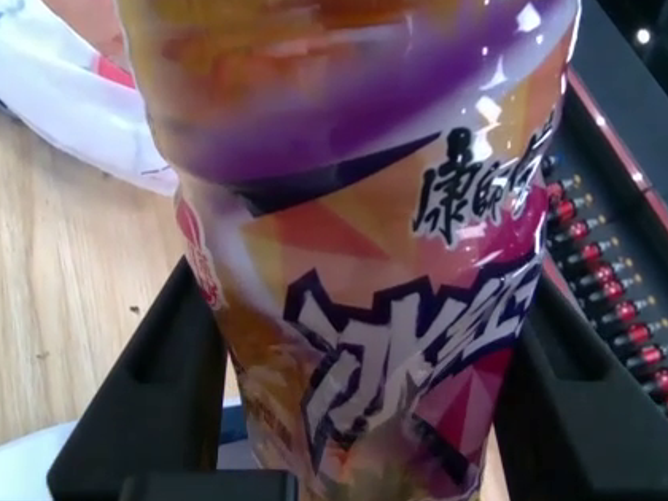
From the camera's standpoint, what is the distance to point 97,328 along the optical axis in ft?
0.765

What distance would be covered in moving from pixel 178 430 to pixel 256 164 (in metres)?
0.038

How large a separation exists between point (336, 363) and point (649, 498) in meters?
0.042

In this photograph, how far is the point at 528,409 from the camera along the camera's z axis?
0.085 meters

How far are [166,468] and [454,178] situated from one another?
5.1 cm

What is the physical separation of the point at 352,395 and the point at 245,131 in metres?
0.042

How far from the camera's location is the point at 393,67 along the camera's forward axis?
5.4 centimetres

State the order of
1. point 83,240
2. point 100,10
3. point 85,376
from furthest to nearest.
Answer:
point 100,10, point 83,240, point 85,376

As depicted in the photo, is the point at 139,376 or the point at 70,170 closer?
the point at 139,376

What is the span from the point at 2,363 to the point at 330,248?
6.76 inches

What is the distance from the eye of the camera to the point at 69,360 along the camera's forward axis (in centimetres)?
21.0

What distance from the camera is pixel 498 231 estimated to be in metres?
0.068

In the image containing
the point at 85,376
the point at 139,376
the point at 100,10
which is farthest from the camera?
the point at 100,10

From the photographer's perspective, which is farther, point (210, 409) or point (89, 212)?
point (89, 212)

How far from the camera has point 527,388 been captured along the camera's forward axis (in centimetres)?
8.5

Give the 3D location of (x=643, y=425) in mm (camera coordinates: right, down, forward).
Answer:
(43, 24, 74)

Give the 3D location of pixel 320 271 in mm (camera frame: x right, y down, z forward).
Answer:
(-2, 3, 67)

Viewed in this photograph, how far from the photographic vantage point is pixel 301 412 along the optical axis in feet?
0.272

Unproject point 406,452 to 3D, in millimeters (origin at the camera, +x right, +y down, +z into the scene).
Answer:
(12, 33, 87)

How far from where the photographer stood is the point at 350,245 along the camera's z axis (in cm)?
6.5

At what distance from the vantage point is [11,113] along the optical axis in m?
0.241
